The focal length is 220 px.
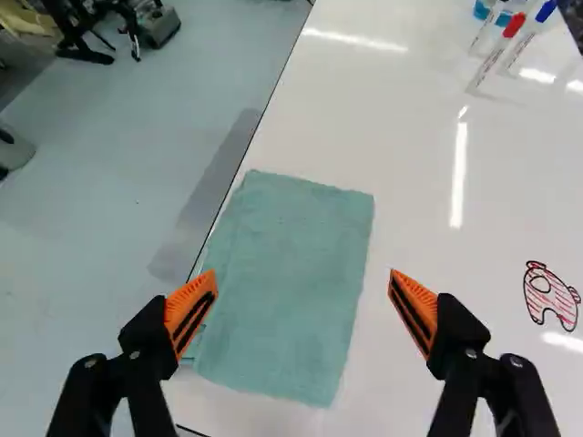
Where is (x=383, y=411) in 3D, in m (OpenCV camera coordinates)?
(0.079, 0.174, 0.203)

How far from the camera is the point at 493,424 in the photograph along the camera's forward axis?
19.6 cm

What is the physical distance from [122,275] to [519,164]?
1.433m

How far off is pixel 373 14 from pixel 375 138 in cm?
37.0

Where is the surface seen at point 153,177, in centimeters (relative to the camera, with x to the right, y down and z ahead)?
(-84.9, -28.8, 125.1)

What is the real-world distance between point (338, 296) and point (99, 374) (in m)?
0.198

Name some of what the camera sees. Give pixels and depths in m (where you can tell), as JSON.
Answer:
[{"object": "red-capped marker", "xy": [499, 50], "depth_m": 0.316}, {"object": "blue-capped marker", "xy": [532, 35]}, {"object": "green towel", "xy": [291, 282], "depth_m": 0.245}]

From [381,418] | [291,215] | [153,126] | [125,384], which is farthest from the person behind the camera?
[153,126]

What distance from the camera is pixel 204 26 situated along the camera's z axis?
1.809 metres

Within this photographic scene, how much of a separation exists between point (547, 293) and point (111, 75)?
2.544 m

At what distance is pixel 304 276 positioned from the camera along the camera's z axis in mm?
249

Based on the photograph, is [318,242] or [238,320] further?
[318,242]

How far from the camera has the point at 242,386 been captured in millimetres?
206

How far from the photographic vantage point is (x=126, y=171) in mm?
1272

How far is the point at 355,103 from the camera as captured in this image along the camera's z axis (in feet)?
1.206

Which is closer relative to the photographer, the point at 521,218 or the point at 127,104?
the point at 521,218

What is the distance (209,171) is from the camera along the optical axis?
4.112 ft

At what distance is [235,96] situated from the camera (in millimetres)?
1473
